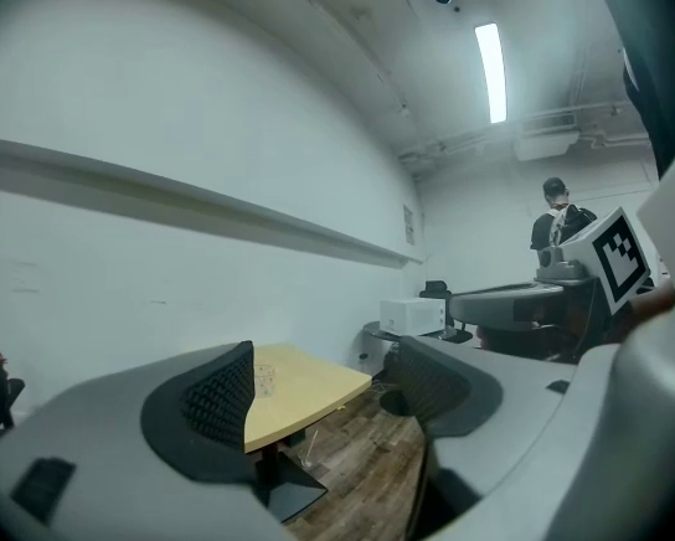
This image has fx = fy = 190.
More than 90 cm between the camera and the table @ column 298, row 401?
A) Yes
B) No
B)
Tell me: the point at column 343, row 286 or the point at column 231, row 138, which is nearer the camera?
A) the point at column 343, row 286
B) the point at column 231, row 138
B)
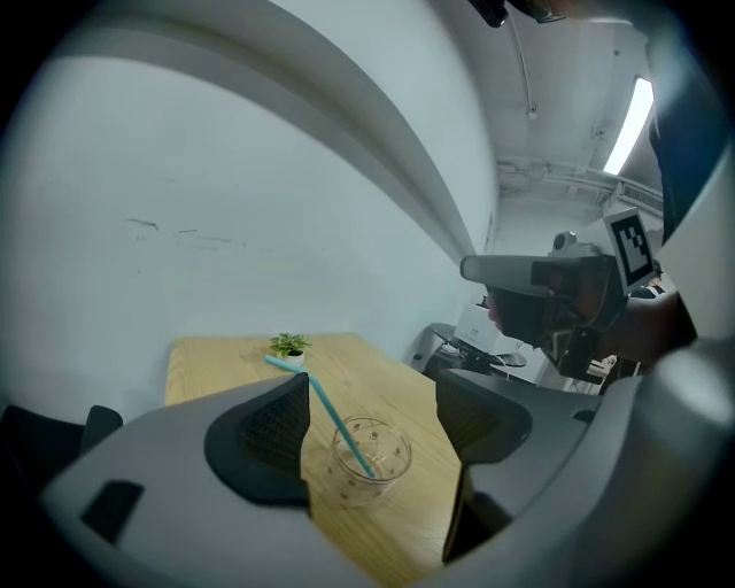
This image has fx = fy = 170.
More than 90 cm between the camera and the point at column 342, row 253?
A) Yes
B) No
B)
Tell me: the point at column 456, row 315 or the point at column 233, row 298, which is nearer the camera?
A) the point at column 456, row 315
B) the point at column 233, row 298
B)
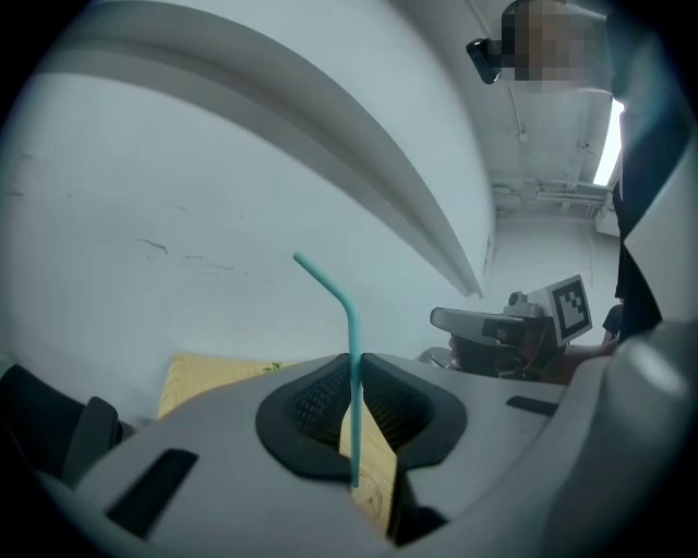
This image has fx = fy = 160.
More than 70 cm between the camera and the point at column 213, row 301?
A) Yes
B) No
B)
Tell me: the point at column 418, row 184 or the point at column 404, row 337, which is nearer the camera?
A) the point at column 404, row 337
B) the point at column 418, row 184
B)
